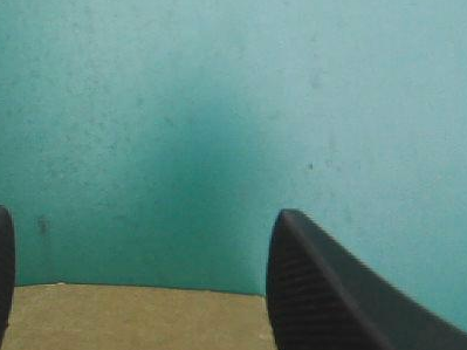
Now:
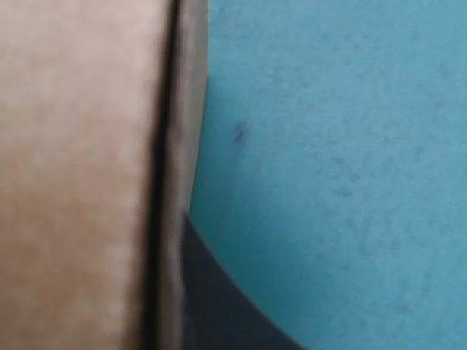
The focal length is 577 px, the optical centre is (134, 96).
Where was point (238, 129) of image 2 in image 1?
[39, 224]
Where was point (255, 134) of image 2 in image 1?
[53, 222]
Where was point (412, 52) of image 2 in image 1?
[142, 114]
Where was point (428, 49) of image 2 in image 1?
[153, 108]
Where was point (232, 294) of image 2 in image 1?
on the gripper
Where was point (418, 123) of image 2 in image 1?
[165, 168]
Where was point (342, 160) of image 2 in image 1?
[123, 218]
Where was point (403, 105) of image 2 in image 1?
[150, 159]
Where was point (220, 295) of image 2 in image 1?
on the gripper
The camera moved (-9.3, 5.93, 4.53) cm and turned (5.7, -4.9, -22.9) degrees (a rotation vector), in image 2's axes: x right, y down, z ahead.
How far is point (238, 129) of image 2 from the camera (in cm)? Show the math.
Same point in image 1: (39, 224)
Lens distortion: small
Without the rotation = (39, 224) rotated by (-5.7, 4.9, 22.9) degrees = (32, 244)
Parallax in x = 32 − 238 = -206 px
Pixels from centre = 32 − 134 = -102 px
Depth = (focal length × move right − pixels from centre × move ahead) ÷ parallax = (577 × (-9.3) − (-102) × 4.53) ÷ (-206) = (-5366.1 − (-462.06)) ÷ (-206) = -4904.04 ÷ (-206) = 23.8 cm
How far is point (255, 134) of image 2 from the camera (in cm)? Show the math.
Same point in image 1: (53, 222)
Lens distortion: small
Without the rotation = (53, 222) rotated by (-5.7, 4.9, 22.9) degrees = (46, 248)
Parallax in x = 46 − 255 = -209 px
Pixels from centre = 46 − 134 = -88 px
Depth = (focal length × move right − pixels from centre × move ahead) ÷ parallax = (577 × (-9.3) − (-88) × 4.53) ÷ (-209) = (-5366.1 − (-398.64)) ÷ (-209) = -4967.46 ÷ (-209) = 23.8 cm
